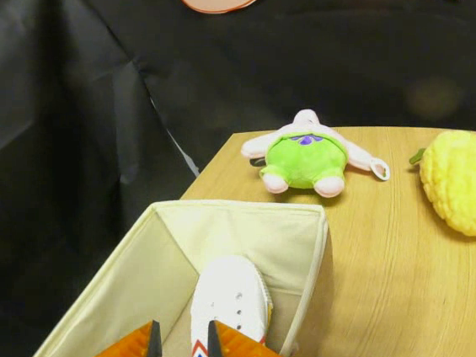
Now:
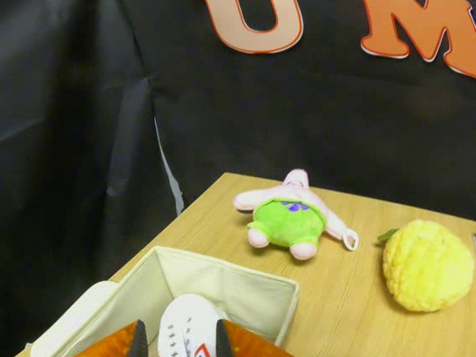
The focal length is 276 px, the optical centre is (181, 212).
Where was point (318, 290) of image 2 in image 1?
[358, 229]
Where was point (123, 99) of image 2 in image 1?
[113, 87]
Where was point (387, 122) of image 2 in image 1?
[379, 47]
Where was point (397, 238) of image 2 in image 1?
[430, 154]
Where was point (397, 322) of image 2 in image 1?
[458, 253]
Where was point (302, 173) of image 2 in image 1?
[309, 112]
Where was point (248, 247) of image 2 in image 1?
[268, 197]
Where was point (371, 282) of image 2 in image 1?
[416, 211]
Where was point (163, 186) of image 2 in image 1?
[179, 164]
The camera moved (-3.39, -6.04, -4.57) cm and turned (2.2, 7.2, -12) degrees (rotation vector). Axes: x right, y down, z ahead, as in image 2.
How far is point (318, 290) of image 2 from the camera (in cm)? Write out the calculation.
Match in image 1: (358, 229)
Lens distortion: too large to triangulate
Depth by eye ≈ 40.1 cm
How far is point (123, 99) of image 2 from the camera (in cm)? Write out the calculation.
Match in image 1: (113, 87)
Lens distortion: too large to triangulate
Depth by eye ≈ 89.1 cm
